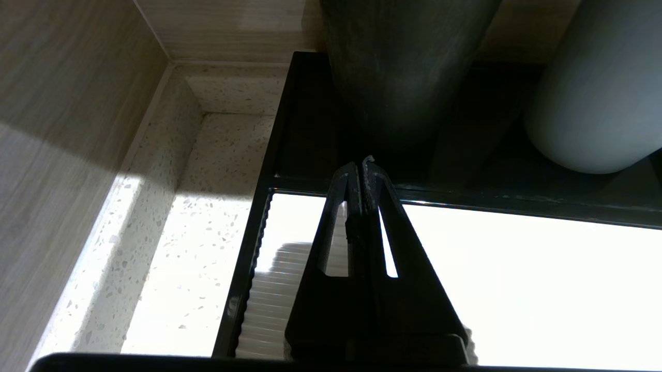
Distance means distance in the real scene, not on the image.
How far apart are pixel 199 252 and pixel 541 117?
240 mm

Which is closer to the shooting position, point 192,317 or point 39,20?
point 39,20

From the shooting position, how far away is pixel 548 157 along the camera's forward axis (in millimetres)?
195

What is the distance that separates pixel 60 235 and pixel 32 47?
0.329 feet

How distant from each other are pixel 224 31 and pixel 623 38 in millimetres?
232

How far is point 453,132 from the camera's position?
0.21m

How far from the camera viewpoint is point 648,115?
151 millimetres

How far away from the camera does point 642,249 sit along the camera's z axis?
171mm

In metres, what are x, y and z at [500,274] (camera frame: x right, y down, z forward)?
(0.087, 0.043, 0.170)

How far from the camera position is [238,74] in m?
0.27

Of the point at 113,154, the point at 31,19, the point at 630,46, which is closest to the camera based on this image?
the point at 630,46

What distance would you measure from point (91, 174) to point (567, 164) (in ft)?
0.93

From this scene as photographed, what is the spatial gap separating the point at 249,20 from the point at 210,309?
204 mm

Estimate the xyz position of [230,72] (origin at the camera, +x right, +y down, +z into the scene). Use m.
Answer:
(-0.080, -0.096, 0.269)

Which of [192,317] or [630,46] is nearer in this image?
[630,46]

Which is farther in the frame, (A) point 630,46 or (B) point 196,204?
(B) point 196,204

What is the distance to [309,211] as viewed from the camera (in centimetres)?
19.2

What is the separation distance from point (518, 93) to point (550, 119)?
0.05 meters

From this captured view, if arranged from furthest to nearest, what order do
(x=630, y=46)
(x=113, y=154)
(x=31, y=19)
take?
1. (x=113, y=154)
2. (x=31, y=19)
3. (x=630, y=46)

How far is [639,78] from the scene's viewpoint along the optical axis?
138 mm

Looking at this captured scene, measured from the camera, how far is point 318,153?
0.690 ft

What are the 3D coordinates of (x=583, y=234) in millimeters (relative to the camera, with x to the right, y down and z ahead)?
(135, 23, 177)

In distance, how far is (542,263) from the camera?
17.1 centimetres
